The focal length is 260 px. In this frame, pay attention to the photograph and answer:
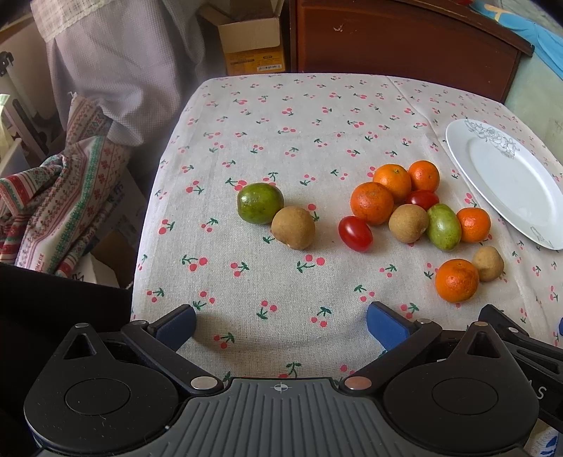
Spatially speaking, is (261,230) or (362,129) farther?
(362,129)

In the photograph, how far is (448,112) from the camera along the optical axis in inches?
10.92

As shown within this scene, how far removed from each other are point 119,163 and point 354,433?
1.556 ft

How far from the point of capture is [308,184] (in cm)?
20.7

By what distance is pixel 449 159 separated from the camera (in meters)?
0.225

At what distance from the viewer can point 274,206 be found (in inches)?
6.68

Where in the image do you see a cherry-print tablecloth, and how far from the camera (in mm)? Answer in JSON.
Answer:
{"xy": [299, 141], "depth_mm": 238}

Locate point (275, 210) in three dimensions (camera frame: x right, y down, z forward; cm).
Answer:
(-0.5, -2.2, 17.0)

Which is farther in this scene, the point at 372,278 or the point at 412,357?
the point at 372,278

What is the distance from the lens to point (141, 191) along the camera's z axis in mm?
532

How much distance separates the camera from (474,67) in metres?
0.296

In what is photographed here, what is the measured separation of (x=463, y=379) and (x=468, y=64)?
1.688 feet

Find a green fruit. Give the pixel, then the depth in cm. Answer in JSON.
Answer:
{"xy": [259, 203], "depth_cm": 16.7}

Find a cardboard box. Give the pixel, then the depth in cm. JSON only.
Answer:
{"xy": [252, 40], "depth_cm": 40.3}

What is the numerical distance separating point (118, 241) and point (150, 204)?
22.1 centimetres

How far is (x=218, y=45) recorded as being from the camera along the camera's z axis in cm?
43.5

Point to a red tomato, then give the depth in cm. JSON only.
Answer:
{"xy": [355, 234], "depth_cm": 16.5}

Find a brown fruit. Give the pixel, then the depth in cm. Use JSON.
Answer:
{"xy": [293, 227], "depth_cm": 16.0}

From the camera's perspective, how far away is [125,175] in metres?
0.451

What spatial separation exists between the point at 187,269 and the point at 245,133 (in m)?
0.154

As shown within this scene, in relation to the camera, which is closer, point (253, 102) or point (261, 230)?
point (261, 230)

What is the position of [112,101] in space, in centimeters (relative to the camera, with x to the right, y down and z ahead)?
(-30.6, -25.6, 34.7)
